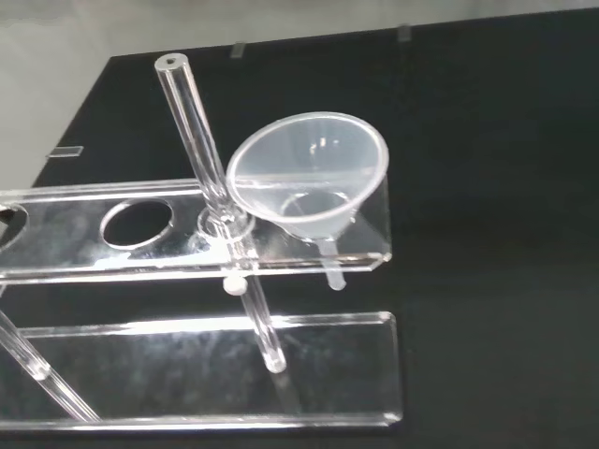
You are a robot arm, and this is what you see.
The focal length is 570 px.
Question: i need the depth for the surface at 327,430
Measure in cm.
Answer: 43.3 centimetres

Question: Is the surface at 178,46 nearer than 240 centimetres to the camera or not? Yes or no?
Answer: yes

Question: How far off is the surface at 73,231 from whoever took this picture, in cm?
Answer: 36.0 centimetres

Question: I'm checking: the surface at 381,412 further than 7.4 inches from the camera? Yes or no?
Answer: yes

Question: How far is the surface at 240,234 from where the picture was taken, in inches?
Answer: 13.4 inches

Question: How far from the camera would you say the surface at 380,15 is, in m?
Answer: 0.957 metres

